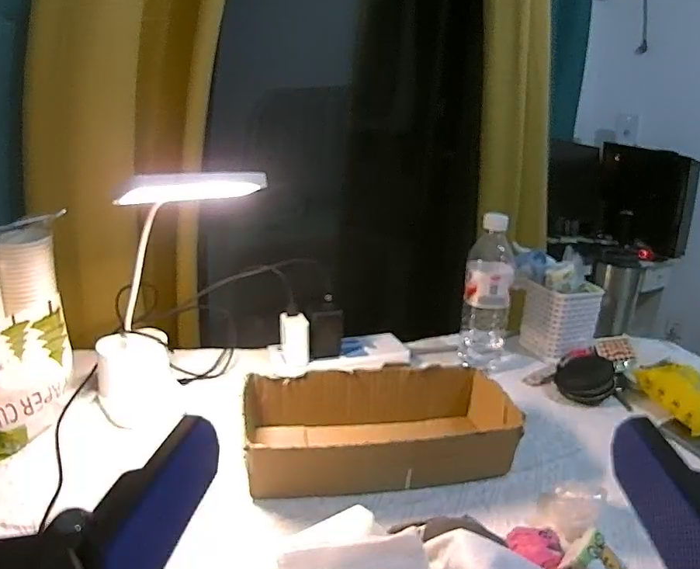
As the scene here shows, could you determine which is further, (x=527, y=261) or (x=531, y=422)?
(x=527, y=261)

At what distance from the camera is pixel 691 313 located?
6.147 ft

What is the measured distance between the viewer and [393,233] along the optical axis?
4.041ft

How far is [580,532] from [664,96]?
2251mm

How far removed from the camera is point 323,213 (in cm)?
109.3

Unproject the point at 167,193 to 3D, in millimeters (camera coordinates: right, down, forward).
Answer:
(-155, -75, 376)

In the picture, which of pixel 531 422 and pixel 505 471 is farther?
pixel 531 422

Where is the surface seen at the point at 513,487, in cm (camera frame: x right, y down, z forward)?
(15.6, 20.2, 41.8)

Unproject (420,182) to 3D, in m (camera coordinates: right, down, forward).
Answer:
(0.184, -0.274, 1.238)

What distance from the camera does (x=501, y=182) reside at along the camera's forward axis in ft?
3.869

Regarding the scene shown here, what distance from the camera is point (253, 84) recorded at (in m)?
0.908

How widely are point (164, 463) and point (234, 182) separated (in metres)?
0.357

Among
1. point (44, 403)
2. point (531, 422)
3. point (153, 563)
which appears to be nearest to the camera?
point (153, 563)

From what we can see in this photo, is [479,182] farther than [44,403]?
Yes

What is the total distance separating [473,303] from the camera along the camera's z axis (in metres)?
0.621

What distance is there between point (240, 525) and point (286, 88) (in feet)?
2.840

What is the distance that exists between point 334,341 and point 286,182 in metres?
0.513

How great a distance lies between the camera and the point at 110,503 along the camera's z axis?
7.7cm

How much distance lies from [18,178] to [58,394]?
32.3 centimetres

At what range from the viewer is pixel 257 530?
35.7 cm

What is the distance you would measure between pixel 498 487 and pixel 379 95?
3.159 feet

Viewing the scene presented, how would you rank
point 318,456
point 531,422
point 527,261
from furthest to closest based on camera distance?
1. point 527,261
2. point 531,422
3. point 318,456

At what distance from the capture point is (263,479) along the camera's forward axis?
383mm
